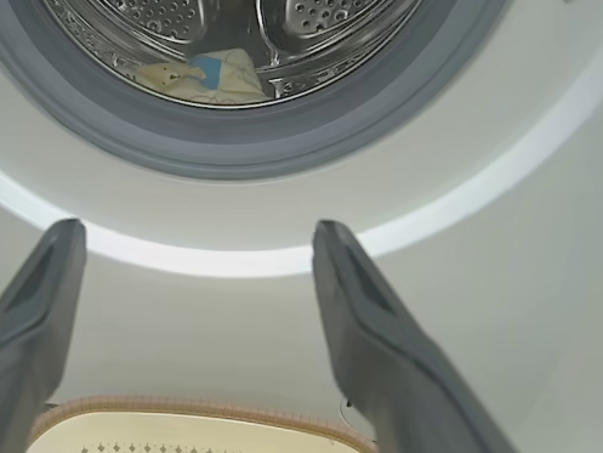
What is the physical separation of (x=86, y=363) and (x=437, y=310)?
0.297 m

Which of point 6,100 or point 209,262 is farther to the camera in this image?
point 209,262

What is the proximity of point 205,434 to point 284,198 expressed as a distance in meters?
0.193

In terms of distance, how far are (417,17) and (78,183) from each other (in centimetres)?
25.9

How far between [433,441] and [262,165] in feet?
1.150

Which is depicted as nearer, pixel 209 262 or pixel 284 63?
pixel 284 63

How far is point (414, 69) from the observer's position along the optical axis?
0.374 m

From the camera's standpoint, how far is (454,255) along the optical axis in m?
0.451

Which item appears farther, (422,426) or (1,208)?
(1,208)

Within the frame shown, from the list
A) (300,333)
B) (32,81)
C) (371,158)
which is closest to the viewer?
(32,81)

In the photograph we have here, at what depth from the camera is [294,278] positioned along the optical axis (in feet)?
1.517

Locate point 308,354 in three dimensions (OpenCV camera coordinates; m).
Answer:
(0.003, 0.104, 0.520)

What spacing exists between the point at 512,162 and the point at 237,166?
0.179 meters

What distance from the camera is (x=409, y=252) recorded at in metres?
0.446

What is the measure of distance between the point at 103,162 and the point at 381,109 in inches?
7.68

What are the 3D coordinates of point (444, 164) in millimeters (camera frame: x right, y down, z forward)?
(93, -42, 419)

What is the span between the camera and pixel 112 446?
471 mm

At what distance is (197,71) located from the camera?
1.292 ft

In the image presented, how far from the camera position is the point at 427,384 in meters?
0.081

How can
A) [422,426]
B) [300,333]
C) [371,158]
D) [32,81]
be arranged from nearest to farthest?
[422,426] → [32,81] → [371,158] → [300,333]

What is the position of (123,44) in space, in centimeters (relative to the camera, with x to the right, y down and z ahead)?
(-11.8, -12.1, 37.5)

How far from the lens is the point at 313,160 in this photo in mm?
416

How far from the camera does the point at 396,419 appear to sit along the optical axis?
0.266ft
